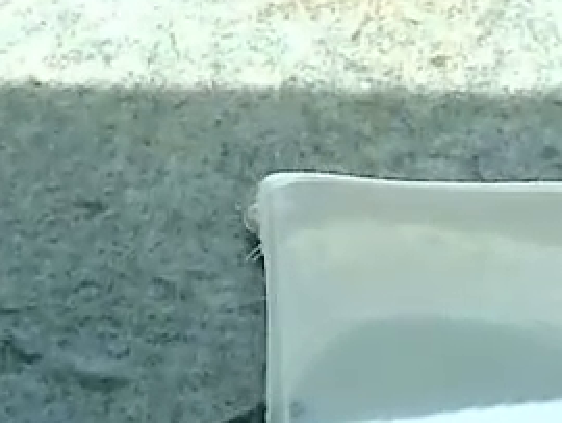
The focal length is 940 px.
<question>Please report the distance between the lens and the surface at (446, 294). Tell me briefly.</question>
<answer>273 mm.</answer>
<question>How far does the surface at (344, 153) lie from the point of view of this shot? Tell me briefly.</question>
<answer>Close to 320 mm.</answer>
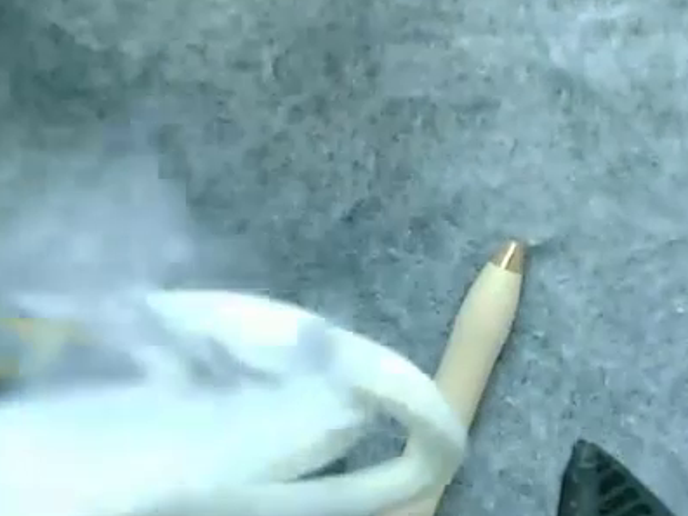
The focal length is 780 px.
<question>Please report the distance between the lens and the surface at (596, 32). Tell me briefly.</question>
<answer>154 mm.</answer>
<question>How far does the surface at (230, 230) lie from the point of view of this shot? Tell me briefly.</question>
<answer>Close to 180 mm.</answer>
